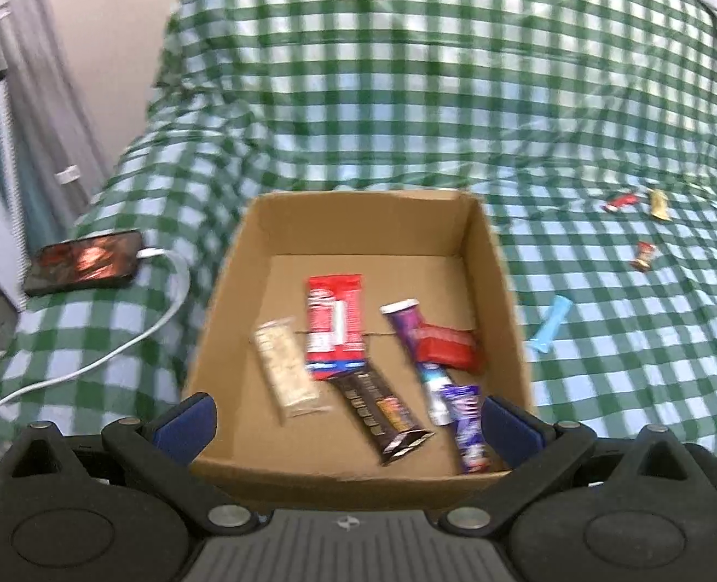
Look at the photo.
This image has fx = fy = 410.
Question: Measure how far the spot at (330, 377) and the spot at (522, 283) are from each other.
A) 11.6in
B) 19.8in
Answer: A) 11.6in

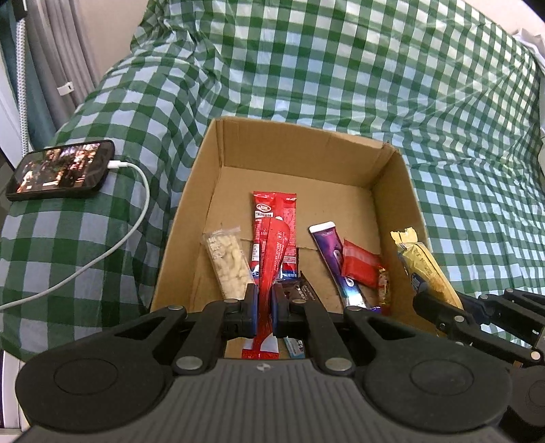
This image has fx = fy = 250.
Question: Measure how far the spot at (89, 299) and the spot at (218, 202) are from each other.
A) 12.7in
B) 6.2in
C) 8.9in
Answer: C) 8.9in

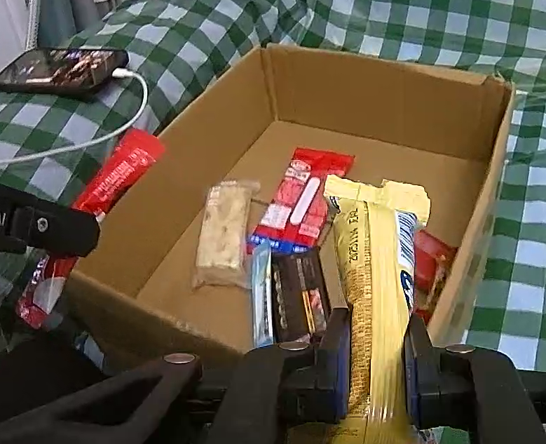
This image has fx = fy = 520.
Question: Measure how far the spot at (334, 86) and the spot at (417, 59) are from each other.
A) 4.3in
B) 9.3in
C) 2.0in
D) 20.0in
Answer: B) 9.3in

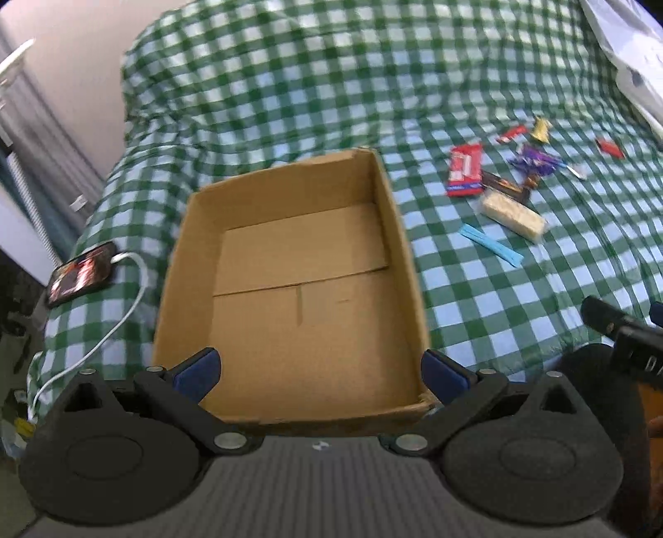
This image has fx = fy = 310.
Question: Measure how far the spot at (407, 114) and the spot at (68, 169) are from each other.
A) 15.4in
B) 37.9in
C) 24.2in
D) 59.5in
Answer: B) 37.9in

